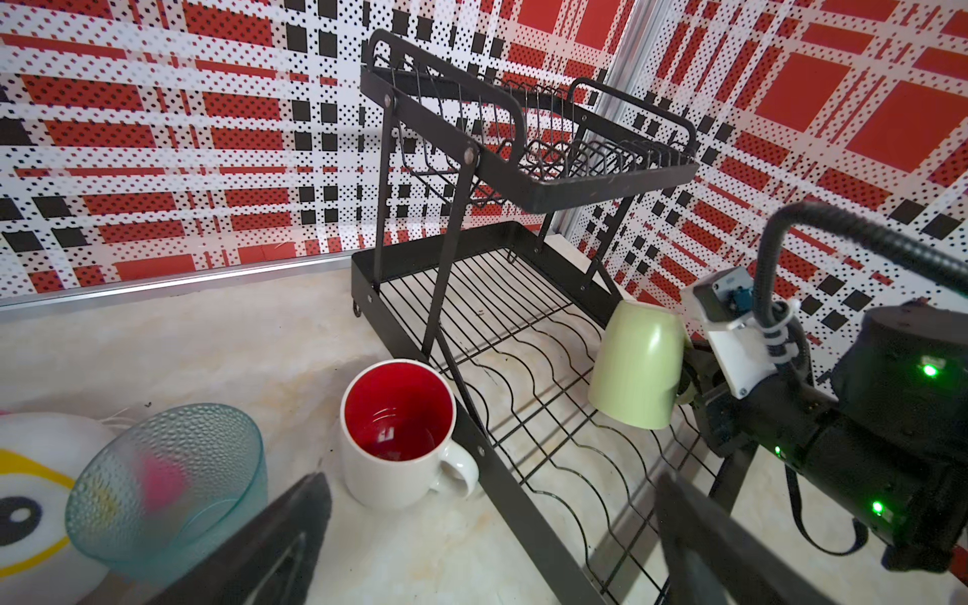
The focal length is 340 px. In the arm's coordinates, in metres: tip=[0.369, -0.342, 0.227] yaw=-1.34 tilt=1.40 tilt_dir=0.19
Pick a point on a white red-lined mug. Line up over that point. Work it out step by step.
White red-lined mug: at (399, 435)
Going straight down, the gripper lands: below the picture
Error right in the picture ≈ -0.037 m
Error up in the picture ≈ 0.133 m
Picture right, in the arm's axes = (cos(yaw), sin(yaw)) = (cos(-1.34), sin(-1.34)) = (0.229, -0.973)
Picture up, in the arm's axes = (-sin(yaw), cos(yaw)) = (0.973, 0.229)
Move = error right × picture right + error up × picture up = -0.037 × (0.229, -0.973) + 0.133 × (0.973, 0.229) = (0.121, 0.066) m
New position = tip + move = (0.369, -0.342) + (0.121, 0.066) = (0.490, -0.276) m
Distance to move = √(0.121² + 0.066²) = 0.138 m
Already lined up (within 0.02 m)? 0.138 ≥ 0.02, so no
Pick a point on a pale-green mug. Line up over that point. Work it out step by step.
Pale-green mug: at (637, 367)
Going straight down, the gripper lands: below the picture
Error right in the picture ≈ 0.167 m
Error up in the picture ≈ 0.174 m
Picture right, in the arm's axes = (cos(yaw), sin(yaw)) = (cos(-1.34), sin(-1.34)) = (0.229, -0.973)
Picture up, in the arm's axes = (-sin(yaw), cos(yaw)) = (0.973, 0.229)
Move = error right × picture right + error up × picture up = 0.167 × (0.229, -0.973) + 0.174 × (0.973, 0.229) = (0.208, -0.123) m
New position = tip + move = (0.369, -0.342) + (0.208, -0.123) = (0.577, -0.465) m
Distance to move = √(0.208² + (-0.123)²) = 0.242 m
Already lined up (within 0.02 m)? 0.242 ≥ 0.02, so no
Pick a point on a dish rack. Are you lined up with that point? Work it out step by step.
Dish rack: at (523, 336)
Going straight down, the gripper lands: below the picture
Error right in the picture ≈ 0.096 m
Error up in the picture ≈ 0.295 m
Picture right, in the arm's axes = (cos(yaw), sin(yaw)) = (cos(-1.34), sin(-1.34)) = (0.229, -0.973)
Picture up, in the arm's axes = (-sin(yaw), cos(yaw)) = (0.973, 0.229)
Move = error right × picture right + error up × picture up = 0.096 × (0.229, -0.973) + 0.295 × (0.973, 0.229) = (0.309, -0.026) m
New position = tip + move = (0.369, -0.342) + (0.309, -0.026) = (0.678, -0.368) m
Distance to move = √(0.309² + (-0.026)²) = 0.310 m
Lined up (within 0.02 m)? 0.310 ≥ 0.02, so no
